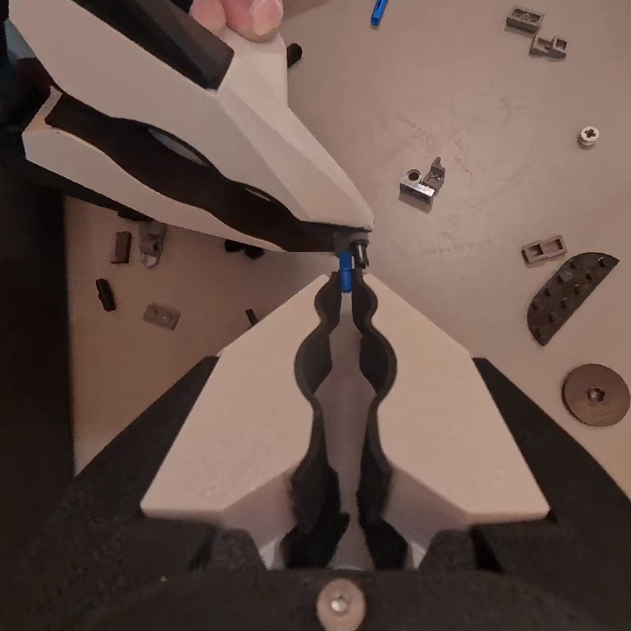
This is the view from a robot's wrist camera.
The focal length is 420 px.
Next: the surface at <465, 352> or the surface at <42, 114>, which is closer to the camera? -> the surface at <465, 352>
For this image, determine the depth of the surface at <415, 92>. I need it in cm. A rough figure will do. -> 21 centimetres
How far back from the lens is the surface at <198, 538>? I need it in cm. A rough figure will do. -> 6 centimetres
Out of the surface at <101, 45> and the surface at <592, 492>, which is closer in? -> the surface at <592, 492>
Please estimate how far the surface at <415, 92> lies from the surface at <592, 492>. I need it in cm. A rough figure will do. -> 20 centimetres
Would the surface at <96, 157> be more than 5 centimetres from the camera in this shot? -> yes
What is the direct line distance between the surface at <465, 352> and the surface at <42, 114>? I need it in cm. A rough figure will do. -> 13 centimetres
